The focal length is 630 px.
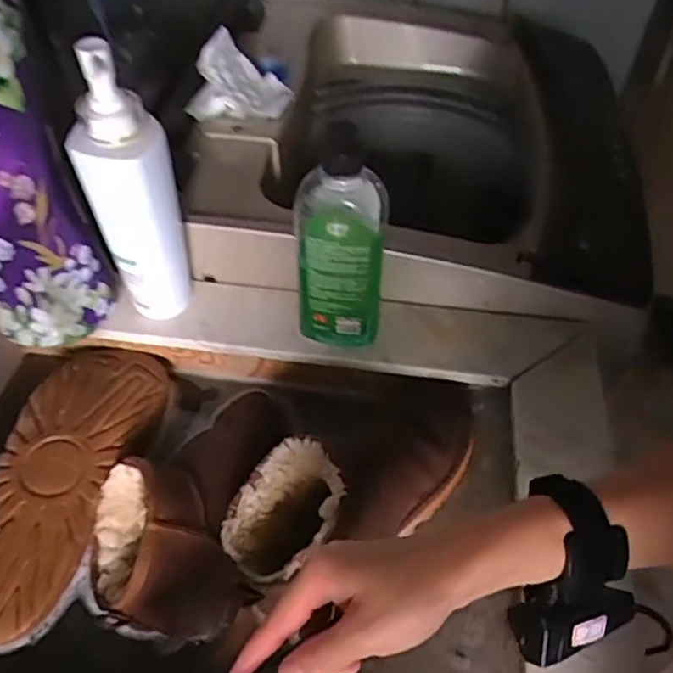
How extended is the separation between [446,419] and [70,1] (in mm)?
466

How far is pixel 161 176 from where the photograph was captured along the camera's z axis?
1.618 feet

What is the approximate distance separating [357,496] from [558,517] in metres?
0.213

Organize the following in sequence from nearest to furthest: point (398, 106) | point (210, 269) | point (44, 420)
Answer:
point (44, 420) → point (210, 269) → point (398, 106)

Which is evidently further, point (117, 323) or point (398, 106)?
point (398, 106)

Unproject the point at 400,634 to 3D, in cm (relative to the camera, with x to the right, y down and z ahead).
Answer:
(3.1, 14.7, 31.1)

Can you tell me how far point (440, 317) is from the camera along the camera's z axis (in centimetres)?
61.8

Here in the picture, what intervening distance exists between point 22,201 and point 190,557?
29.7 centimetres

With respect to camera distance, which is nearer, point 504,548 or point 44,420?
point 504,548

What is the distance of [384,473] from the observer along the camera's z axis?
1.697ft

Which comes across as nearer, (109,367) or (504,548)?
(504,548)

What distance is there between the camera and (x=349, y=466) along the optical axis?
0.522 m

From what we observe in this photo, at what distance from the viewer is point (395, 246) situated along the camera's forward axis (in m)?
0.595

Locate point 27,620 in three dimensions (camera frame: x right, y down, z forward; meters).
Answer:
(-0.235, 0.217, 0.479)

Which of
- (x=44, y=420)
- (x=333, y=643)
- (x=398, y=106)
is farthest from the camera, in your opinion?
(x=398, y=106)

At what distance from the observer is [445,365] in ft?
1.884

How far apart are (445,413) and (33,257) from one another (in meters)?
0.377

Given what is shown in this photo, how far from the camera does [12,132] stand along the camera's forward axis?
0.434m

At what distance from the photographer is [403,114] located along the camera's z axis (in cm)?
103.2

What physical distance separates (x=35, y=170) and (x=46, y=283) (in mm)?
102

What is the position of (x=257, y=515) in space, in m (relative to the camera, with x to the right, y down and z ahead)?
(-0.060, 0.136, 0.481)

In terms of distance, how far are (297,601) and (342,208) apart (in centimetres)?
27.0

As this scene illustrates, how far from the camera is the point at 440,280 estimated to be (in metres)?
0.610
